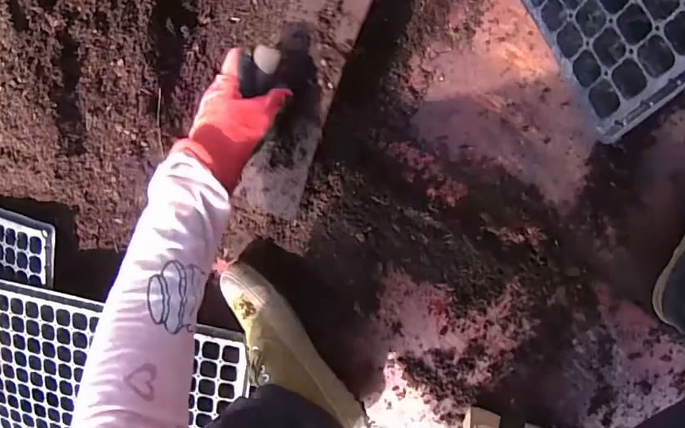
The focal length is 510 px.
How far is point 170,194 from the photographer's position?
35.3 cm

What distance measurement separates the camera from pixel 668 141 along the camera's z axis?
483mm

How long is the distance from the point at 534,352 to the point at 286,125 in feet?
1.227

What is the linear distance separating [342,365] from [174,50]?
435 millimetres

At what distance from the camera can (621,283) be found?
1.670 feet

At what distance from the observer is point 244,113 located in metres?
0.391

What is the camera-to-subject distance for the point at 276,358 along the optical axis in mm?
532

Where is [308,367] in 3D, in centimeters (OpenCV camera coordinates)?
(-3.9, 16.5, 53.6)

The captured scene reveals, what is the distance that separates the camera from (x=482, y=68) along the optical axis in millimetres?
534

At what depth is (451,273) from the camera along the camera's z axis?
0.545 metres

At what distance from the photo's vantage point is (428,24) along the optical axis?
53.9 centimetres

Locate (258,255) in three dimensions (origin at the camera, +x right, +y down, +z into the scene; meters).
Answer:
(-0.100, 0.046, 0.598)

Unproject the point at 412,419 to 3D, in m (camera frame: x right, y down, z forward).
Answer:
(0.083, 0.253, 0.586)

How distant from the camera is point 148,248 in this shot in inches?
13.26

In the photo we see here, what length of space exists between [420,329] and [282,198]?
0.750 feet

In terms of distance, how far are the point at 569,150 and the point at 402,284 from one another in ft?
0.795

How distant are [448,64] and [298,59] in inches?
6.64
